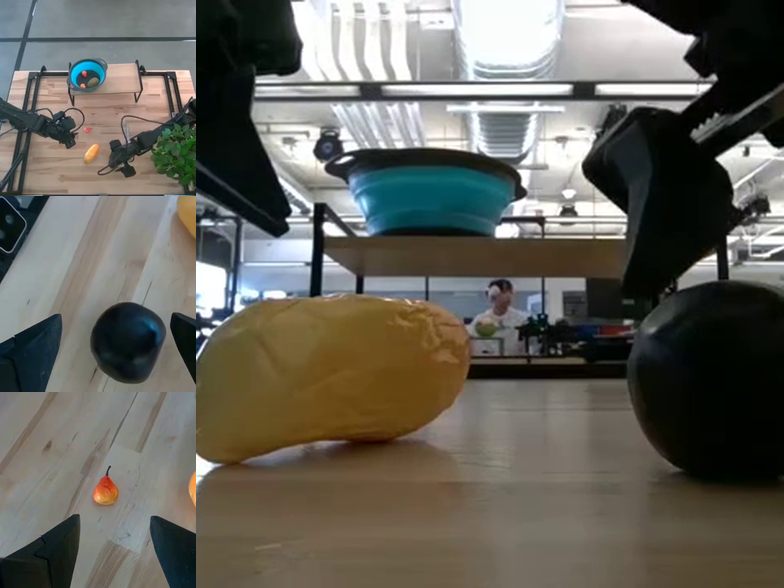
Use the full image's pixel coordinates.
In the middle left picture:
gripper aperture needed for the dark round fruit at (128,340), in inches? I'd put it at 1.8 in.
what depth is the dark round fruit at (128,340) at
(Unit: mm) Looks like 112 mm.
